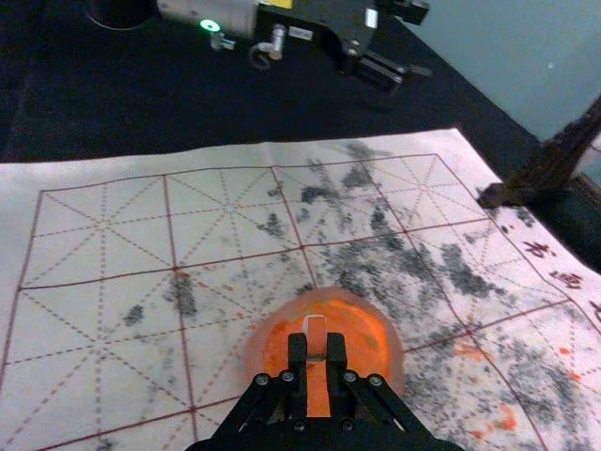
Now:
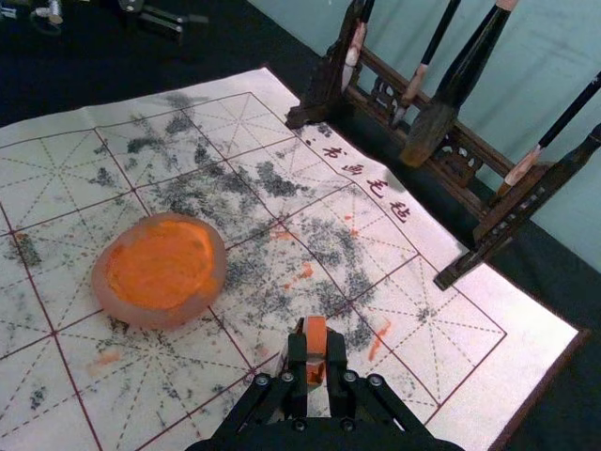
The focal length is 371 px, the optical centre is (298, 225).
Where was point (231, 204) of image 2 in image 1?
[409, 291]
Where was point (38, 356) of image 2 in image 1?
[172, 437]
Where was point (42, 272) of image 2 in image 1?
[195, 325]
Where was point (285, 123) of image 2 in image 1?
[476, 199]
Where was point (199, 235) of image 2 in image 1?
[373, 328]
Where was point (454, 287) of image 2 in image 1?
out of view
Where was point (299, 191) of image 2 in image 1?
[492, 293]
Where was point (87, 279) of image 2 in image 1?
[238, 349]
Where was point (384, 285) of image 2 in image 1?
out of view
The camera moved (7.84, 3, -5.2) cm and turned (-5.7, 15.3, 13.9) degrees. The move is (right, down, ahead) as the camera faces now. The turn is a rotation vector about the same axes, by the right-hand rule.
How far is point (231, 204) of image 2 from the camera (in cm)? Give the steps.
Same point in image 1: (409, 291)
Lens distortion: small
Without the rotation = (409, 291) rotated by (5.7, -15.3, -13.9) degrees = (314, 236)
Disparity in x = 314 - 231 = 83 px
Pixels from centre = 314 - 298 = 16 px
Depth = (focal length · move right - pixels from centre · move ahead) / disparity = (371 · 7.84 - 16 · (-5.2)) / 83 = (2908.64 - (-83.2)) / 83 = 2991.84 / 83 = 36.0 cm
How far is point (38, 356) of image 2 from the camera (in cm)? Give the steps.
Same point in image 1: (172, 437)
Lens distortion: small
Without the rotation = (172, 437) rotated by (5.7, -15.3, -13.9) degrees = (117, 448)
Disparity in y = 448 - 356 = 92 px
Pixels from centre = 448 - 225 = 223 px
Depth = (focal length · move down - pixels from centre · move ahead) / disparity = (371 · 3 - 223 · (-5.2)) / 92 = (1113 - (-1159.6)) / 92 = 2272.6 / 92 = 24.7 cm
